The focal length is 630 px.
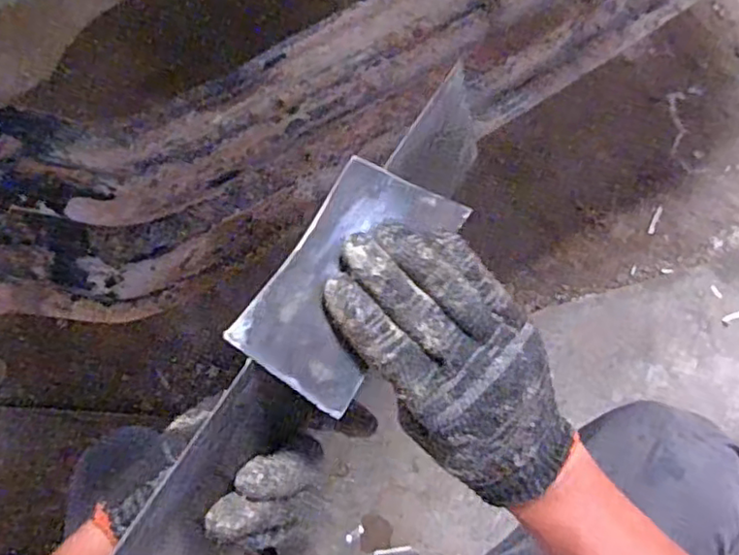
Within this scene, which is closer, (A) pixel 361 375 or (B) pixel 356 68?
(A) pixel 361 375

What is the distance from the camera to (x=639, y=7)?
1.998 ft

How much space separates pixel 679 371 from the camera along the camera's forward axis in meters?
0.935

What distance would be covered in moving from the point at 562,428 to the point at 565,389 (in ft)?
1.966

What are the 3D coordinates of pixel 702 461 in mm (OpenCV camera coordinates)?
(239, 132, 454)

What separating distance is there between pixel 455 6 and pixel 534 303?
0.519 m

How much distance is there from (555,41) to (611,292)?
1.603 feet

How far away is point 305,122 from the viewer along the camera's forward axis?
56.2 cm

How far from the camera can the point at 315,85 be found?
564 millimetres

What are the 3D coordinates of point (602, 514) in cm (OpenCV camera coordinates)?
(12.7, 12.9, 34.5)

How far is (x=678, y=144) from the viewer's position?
1.093 meters

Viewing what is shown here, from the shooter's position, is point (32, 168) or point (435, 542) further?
point (435, 542)

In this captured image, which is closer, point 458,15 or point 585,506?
point 585,506

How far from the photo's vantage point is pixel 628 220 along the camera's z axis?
1031 millimetres

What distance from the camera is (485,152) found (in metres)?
1.075

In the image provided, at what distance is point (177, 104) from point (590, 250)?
0.700m

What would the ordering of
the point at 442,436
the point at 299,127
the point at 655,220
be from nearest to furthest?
the point at 442,436, the point at 299,127, the point at 655,220

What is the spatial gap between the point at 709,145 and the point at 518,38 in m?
0.671

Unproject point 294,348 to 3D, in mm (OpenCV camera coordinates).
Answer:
(-37, 35, 313)

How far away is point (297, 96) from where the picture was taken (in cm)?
55.7

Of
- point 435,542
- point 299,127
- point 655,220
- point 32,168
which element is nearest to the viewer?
point 32,168

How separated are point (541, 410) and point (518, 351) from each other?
3.9 centimetres

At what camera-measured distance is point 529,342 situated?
0.332 metres
